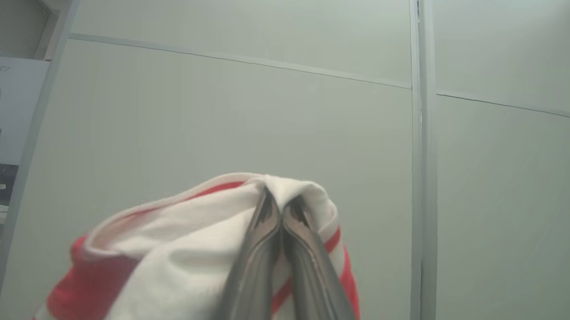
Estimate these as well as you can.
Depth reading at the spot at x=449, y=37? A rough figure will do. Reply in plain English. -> Depth: 0.72 meters.
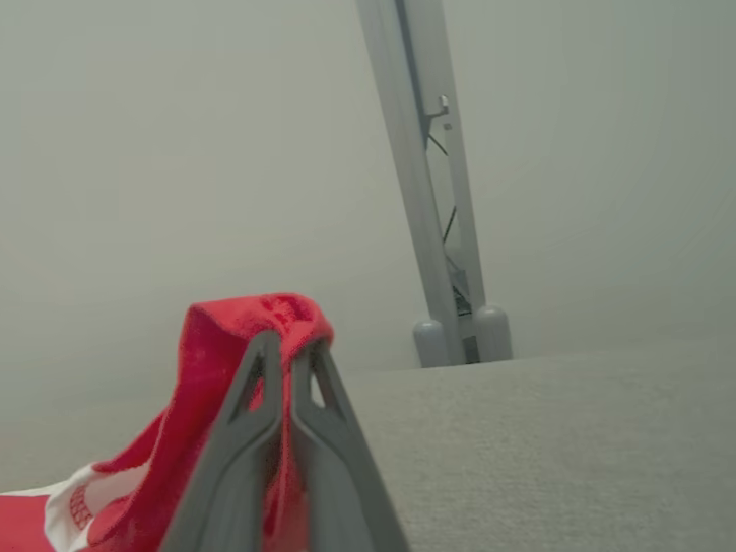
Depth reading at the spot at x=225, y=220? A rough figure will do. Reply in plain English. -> Depth: 0.59 meters.
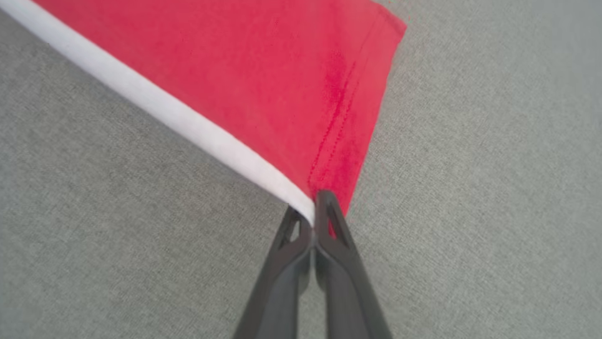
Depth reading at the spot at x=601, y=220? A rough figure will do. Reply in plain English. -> Depth: 0.21 meters.
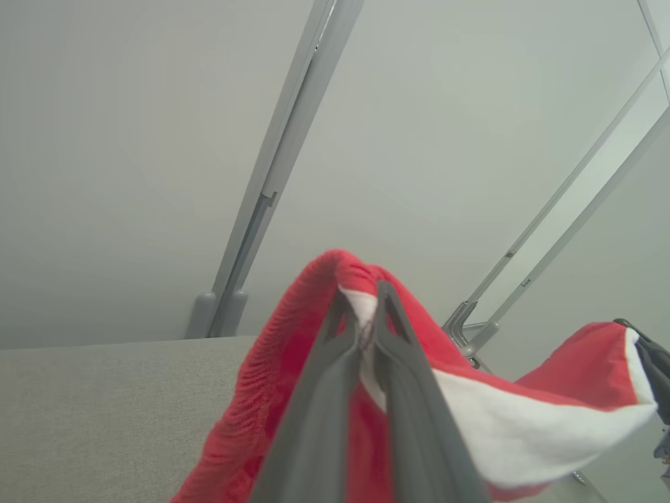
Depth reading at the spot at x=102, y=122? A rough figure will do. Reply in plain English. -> Depth: 0.41 meters.
